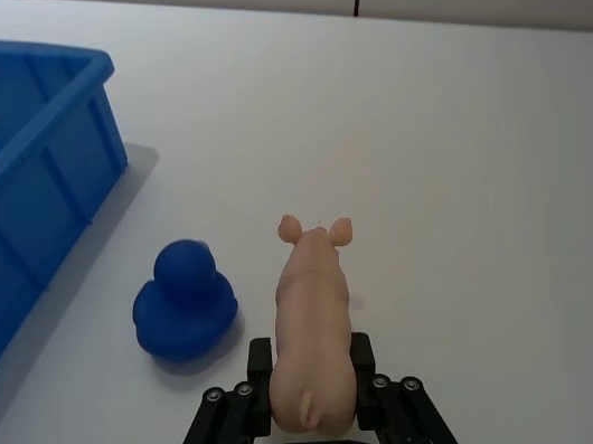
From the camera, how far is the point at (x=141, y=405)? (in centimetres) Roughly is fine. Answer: approximately 18 cm
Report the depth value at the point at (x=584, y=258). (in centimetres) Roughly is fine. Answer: approximately 24 cm
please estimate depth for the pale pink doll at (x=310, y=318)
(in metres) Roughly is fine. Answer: approximately 0.15 m
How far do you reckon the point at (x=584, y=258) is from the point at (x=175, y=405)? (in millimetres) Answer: approximately 221 mm
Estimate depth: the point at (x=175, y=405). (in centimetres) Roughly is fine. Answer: approximately 18 cm
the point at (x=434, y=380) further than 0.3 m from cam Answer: no
